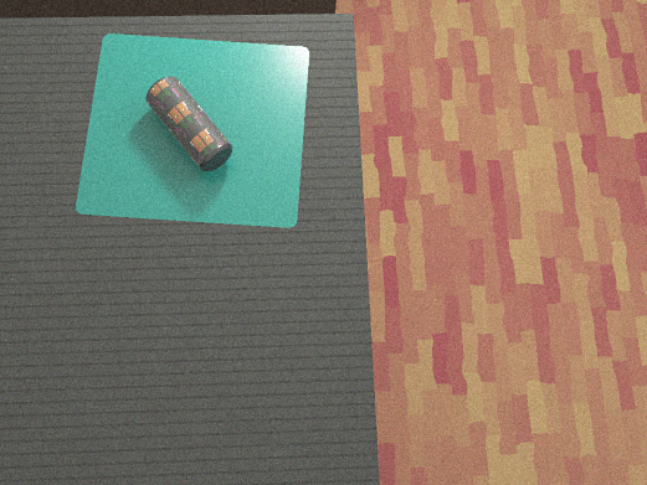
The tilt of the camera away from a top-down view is 17°.
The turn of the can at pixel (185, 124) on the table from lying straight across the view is 52°.
